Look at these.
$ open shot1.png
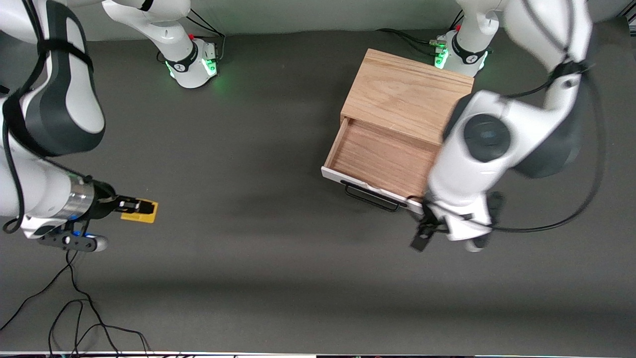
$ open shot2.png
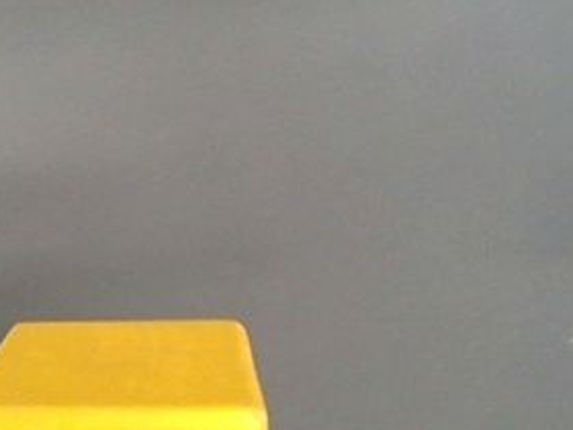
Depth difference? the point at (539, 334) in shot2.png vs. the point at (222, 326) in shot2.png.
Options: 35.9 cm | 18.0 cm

35.9 cm

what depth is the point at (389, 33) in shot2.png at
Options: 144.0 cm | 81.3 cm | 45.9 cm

45.9 cm

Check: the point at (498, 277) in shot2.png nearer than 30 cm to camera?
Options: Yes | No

No

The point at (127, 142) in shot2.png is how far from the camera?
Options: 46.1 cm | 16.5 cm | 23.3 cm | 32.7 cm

46.1 cm

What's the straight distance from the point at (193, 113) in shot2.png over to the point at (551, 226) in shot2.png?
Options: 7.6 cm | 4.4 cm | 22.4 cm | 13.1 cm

22.4 cm

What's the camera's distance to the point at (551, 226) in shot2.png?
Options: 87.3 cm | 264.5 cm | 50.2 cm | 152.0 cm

50.2 cm

